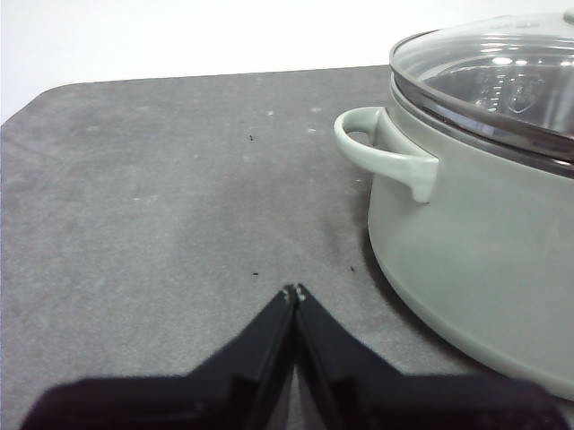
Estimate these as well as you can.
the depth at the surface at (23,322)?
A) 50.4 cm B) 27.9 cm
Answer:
B
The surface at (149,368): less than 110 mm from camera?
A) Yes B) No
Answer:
B
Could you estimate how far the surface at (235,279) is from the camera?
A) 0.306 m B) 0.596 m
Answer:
A
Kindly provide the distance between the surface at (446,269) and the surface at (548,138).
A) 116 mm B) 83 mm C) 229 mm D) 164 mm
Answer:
B
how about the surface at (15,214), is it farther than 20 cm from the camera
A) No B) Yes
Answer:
B
